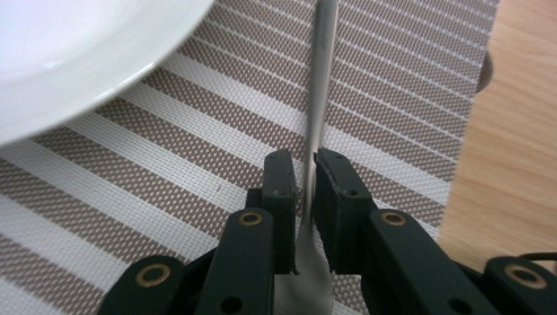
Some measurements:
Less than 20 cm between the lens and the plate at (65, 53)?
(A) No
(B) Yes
B
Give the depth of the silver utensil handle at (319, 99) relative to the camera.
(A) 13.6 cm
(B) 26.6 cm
A
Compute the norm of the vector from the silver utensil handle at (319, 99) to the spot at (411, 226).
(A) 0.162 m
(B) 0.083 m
B
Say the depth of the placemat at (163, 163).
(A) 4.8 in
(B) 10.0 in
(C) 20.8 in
A
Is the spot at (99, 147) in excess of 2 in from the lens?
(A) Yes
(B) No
A
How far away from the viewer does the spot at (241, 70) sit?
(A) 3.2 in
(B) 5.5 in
B
